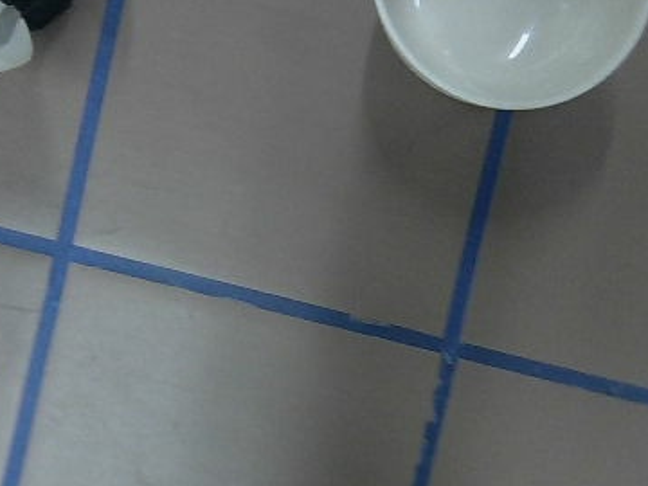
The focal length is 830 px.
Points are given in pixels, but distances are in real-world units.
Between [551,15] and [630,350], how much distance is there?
0.207 m

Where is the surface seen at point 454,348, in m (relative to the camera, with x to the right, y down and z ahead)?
(0.079, 0.064, 0.514)

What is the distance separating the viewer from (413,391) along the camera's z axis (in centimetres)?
51.1

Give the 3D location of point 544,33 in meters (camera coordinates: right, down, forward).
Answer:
(0.127, -0.121, 0.499)

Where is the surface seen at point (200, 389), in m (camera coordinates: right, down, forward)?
(-0.075, 0.089, 0.498)

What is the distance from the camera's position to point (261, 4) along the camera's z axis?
501 millimetres

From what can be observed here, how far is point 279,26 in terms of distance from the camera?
50.2 cm

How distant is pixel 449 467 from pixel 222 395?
0.479ft

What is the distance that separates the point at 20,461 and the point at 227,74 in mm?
264

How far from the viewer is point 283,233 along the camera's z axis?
0.503 meters

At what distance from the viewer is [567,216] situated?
0.521 metres

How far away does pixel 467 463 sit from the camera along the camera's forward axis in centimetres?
51.5

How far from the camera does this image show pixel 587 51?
1.550ft

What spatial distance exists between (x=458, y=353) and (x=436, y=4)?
20.8 cm

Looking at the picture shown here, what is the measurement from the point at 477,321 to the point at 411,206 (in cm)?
8.1

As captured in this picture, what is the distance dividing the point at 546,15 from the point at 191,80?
21.1 cm

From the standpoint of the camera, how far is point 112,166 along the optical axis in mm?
493

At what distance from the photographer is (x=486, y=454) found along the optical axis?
1.693ft
